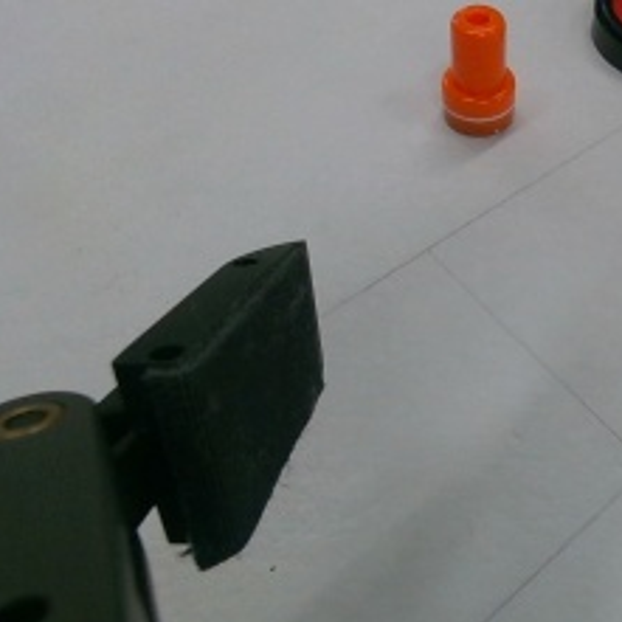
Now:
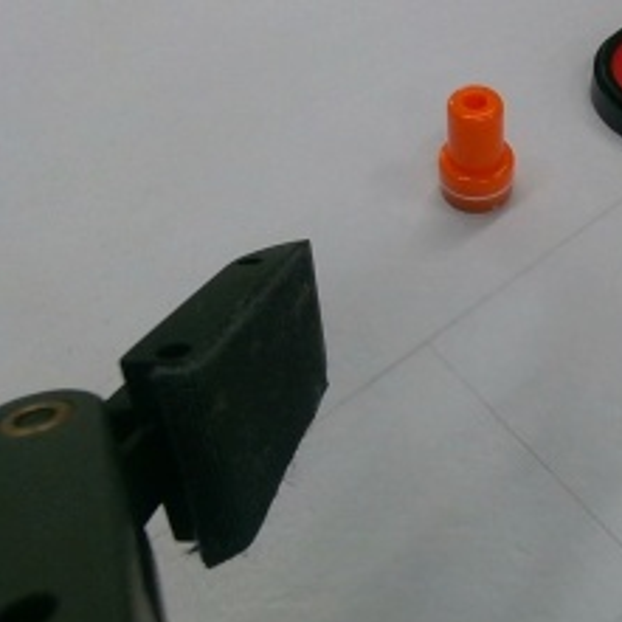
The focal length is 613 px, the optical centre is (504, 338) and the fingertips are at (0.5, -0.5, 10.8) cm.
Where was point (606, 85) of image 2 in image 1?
[606, 19]
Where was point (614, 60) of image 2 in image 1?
out of view
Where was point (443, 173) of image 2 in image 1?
[446, 95]
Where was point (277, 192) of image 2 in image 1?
[283, 116]
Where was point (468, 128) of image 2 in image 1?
[471, 45]
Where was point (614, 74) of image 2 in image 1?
[614, 8]
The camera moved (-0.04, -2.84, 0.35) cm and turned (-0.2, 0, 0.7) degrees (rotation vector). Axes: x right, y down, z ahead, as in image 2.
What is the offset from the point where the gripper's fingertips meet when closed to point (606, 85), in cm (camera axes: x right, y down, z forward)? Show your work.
Match in image 1: (606, 19)
Lens distortion: small
With the camera's turn undone = (606, 19) rotated by (0.2, 0, -0.7) degrees = (602, 15)
Disparity in y = 15 − 85 = -70 px
Pixels from centre = 15 − 338 = -323 px
Depth = (focal length × move down − pixels from centre × move ahead) / disparity = (613 × (-2.84) − (-323) × 0.35) / (-70) = (-1740.92 − (-113.05)) / (-70) = -1627.87 / (-70) = 23.3 cm
Right of the camera = (x − centre x) × depth / focal length = (606 − 504) × 23.3 / 613 = 3.9 cm
Down from the camera = (y − centre y) × depth / focal length = (85 − 338) × 23.3 / 613 = -9.6 cm
From the fingertips = (right, down, depth) − fingertips = (3.9, -9.6, 23.3) − (0.5, -0.5, 10.8) = (3.4, -9.1, 12.5) cm
Would closing now pinch that exact spot? no
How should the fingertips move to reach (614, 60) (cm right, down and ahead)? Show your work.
Match in image 1: out of view, so can't triangulate
Depth ≈ 23.8 cm
Right of the camera = (x − centre x) × depth / focal length = (614 − 504) × 23.8 / 613 = 4.3 cm
Down from the camera = (y − centre y) × depth / focal length = (60 − 338) × 23.8 / 613 = -10.8 cm
From the fingertips = (right, down, depth) − fingertips = (4.3, -10.8, 23.8) − (0.5, -0.5, 10.8) = (3.8, -10.3, 13.0) cm
Would closing now pinch that exact spot? no
